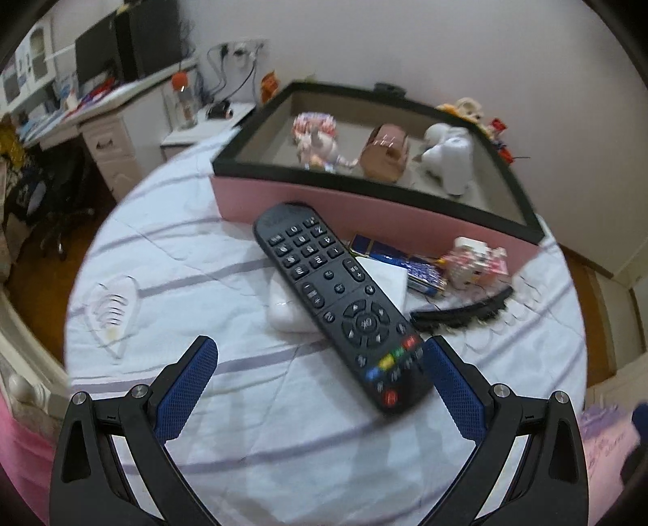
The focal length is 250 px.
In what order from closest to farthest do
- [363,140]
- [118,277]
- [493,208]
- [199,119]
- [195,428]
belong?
[195,428]
[118,277]
[493,208]
[363,140]
[199,119]

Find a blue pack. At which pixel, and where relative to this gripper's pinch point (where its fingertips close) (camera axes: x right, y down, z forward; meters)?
(405, 262), offset (0.064, -0.037, 0.043)

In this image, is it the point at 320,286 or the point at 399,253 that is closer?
the point at 320,286

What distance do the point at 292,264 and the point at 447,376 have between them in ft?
0.328

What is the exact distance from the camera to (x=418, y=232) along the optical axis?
17.2cm

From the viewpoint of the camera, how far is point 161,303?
5.96 inches

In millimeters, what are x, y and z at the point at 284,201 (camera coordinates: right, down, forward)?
(-24, -46, 173)

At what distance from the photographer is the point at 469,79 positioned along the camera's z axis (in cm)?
67.8

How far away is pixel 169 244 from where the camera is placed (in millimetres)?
179

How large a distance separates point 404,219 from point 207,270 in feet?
0.477

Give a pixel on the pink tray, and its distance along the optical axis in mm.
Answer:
(364, 202), 162 mm

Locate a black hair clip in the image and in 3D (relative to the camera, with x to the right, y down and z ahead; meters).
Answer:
(462, 313), at (0.101, 0.033, 0.151)

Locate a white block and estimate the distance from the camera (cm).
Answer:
[286, 311], 14.4 cm

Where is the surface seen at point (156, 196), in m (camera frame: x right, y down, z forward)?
(-0.165, -0.072, 0.211)

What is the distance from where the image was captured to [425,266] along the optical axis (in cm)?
17.3

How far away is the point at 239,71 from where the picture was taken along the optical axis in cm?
83.5

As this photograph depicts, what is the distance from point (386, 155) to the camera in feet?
0.699

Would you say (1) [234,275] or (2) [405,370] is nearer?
(2) [405,370]

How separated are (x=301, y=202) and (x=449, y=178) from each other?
0.167 metres

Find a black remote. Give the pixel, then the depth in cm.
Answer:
[339,303], 13.3 cm

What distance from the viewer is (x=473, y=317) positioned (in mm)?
152

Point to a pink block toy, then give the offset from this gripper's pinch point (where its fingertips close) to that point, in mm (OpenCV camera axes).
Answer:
(475,262), offset (111, -37, 19)

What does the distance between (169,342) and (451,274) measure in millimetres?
206
